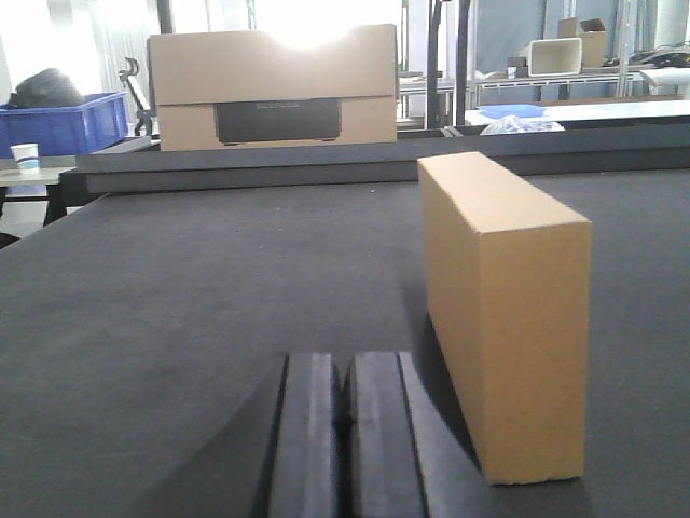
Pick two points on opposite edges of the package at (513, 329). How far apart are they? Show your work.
Real size ≈ 20.0 cm
Endpoints: (502, 167), (524, 483)
Apparent size = sqrt((524 - 502)^2 + (483 - 167)^2) = 317 px
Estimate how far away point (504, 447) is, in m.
0.298
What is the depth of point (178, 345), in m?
0.472
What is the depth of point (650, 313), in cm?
48.1
